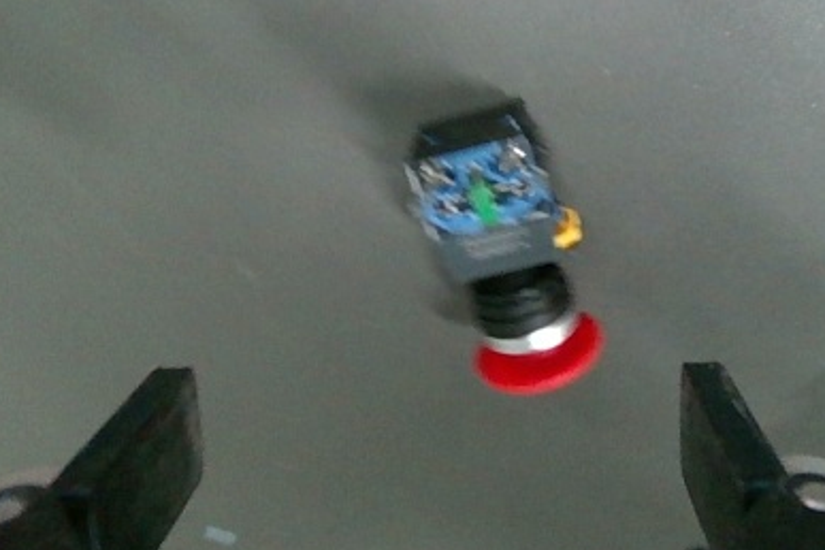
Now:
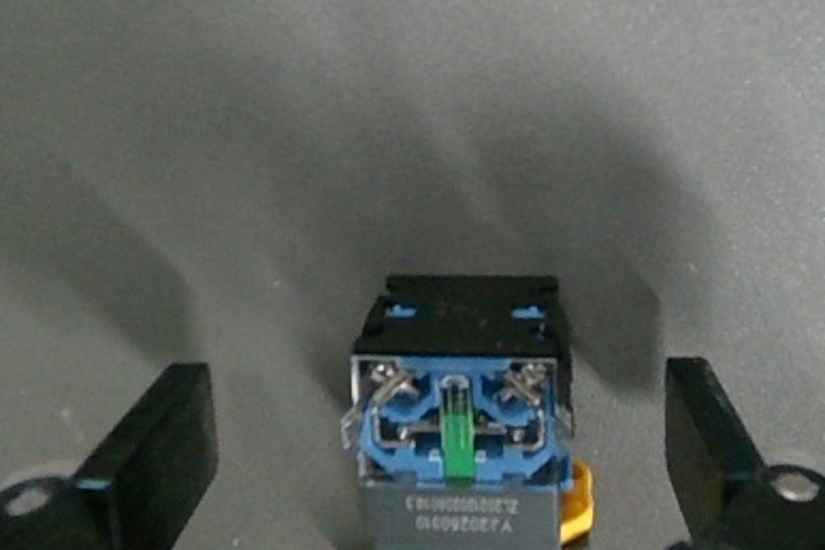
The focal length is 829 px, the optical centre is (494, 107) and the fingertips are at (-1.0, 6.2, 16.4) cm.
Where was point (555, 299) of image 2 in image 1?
[520, 108]
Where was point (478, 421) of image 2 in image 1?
[491, 187]
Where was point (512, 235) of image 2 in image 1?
[484, 76]
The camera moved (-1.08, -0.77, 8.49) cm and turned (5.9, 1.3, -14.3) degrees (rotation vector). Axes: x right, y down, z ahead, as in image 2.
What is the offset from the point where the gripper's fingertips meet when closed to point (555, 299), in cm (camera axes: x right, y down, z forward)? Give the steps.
Match in image 1: (520, 108)
Lens distortion: small
Corrected for the turn = (520, 108) rotated by (-5.9, -1.3, 14.3) degrees = (490, 197)
Disparity in y = 197 − 299 = -102 px
Pixels from centre = 197 − 107 = 90 px
Depth = (focal length × move down − pixels from centre × move ahead) / disparity = (829 × (-0.77) − 90 × 8.49) / (-102) = (-638.33 − 764.1) / (-102) = -1402.43 / (-102) = 13.7 cm
Right of the camera = (x − centre x) × depth / focal length = (555 − 494) × 13.7 / 829 = 1.0 cm
Down from the camera = (y − centre y) × depth / focal length = (299 − 107) × 13.7 / 829 = 3.2 cm
From the fingertips = (right, down, depth) − fingertips = (1.0, 3.2, 13.7) − (-1.0, 6.2, 16.4) = (2.0, -3.0, -2.7) cm
Would closing now pinch that exact spot? no
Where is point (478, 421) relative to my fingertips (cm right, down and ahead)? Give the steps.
Match in image 1: (491, 187)
Lens distortion: small
Corrected for the turn = (491, 187) rotated by (-5.9, -1.3, 14.3) degrees = (441, 268)
Disparity in y = 268 − 421 = -153 px
Pixels from centre = 268 − 107 = 161 px
Depth = (focal length × move down − pixels from centre × move ahead) / disparity = (829 × (-0.77) − 161 × 8.49) / (-153) = (-638.33 − 1366.89) / (-153) = -2005.22 / (-153) = 13.1 cm
Right of the camera = (x − centre x) × depth / focal length = (478 − 494) × 13.1 / 829 = -0.3 cm
Down from the camera = (y − centre y) × depth / focal length = (421 − 107) × 13.1 / 829 = 5.0 cm
From the fingertips = (right, down, depth) − fingertips = (-0.3, 5.0, 13.1) − (-1.0, 6.2, 16.4) = (0.7, -1.2, -3.3) cm
Would closing now pinch that exact spot? maybe
